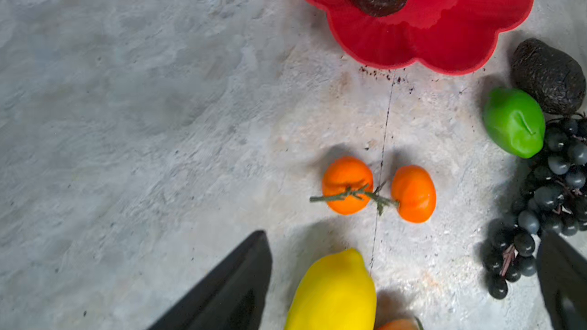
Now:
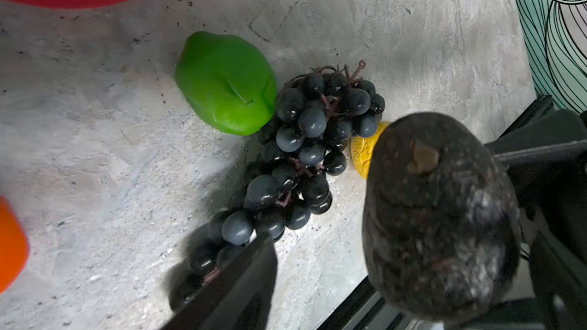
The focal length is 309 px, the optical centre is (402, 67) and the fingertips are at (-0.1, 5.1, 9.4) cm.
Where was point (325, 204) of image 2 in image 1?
out of view
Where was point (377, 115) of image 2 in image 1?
out of view
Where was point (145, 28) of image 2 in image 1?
[464, 85]
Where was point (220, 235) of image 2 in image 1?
[517, 224]
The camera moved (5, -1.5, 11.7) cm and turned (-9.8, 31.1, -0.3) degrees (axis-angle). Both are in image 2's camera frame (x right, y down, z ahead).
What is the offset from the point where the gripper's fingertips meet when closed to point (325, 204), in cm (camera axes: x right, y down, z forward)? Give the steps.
Same point in image 1: out of view, so can't triangulate
Depth by eye ≈ 22.4 cm
Right of the camera ≈ -5.6 cm
Down from the camera ≈ 9.3 cm
Offset = (right, down, depth) − fingertips = (-5.6, 9.3, 22.4) − (-0.1, 5.1, 9.4) = (-5.5, 4.2, 13.0) cm
Would closing now pinch that exact spot? no
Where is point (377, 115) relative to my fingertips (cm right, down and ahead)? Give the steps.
Same point in image 1: out of view, so can't triangulate
Depth by eye ≈ 24.9 cm
Right of the camera ≈ -2.0 cm
Down from the camera ≈ 3.6 cm
Offset = (right, down, depth) − fingertips = (-2.0, 3.6, 24.9) − (-0.1, 5.1, 9.4) = (-1.9, -1.5, 15.5) cm
Would closing now pinch that exact spot? no
